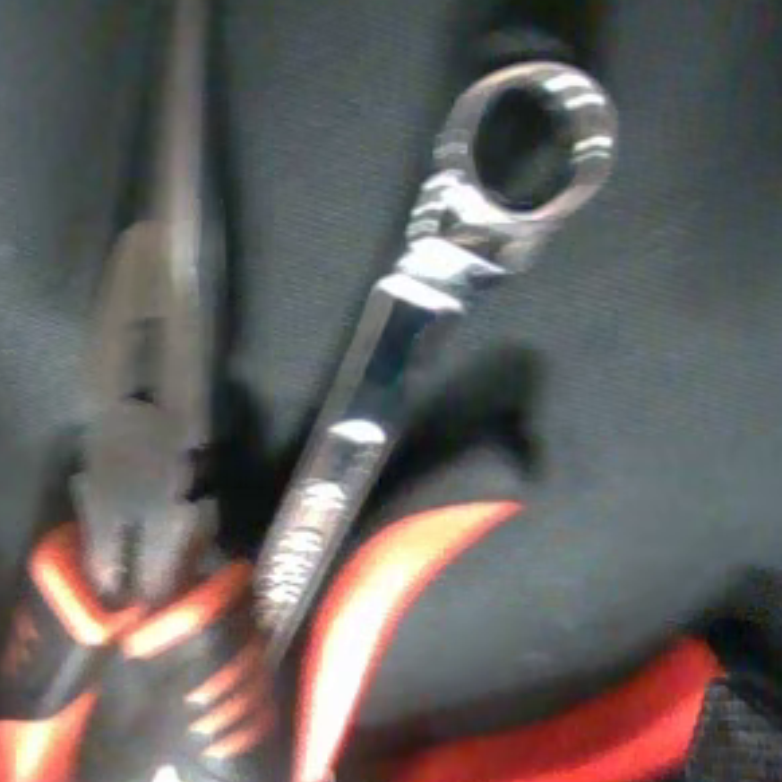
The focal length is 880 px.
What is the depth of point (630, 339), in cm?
12.1
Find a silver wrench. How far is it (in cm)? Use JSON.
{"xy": [474, 240], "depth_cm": 10.5}
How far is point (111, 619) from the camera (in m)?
0.13
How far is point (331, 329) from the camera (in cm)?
12.2
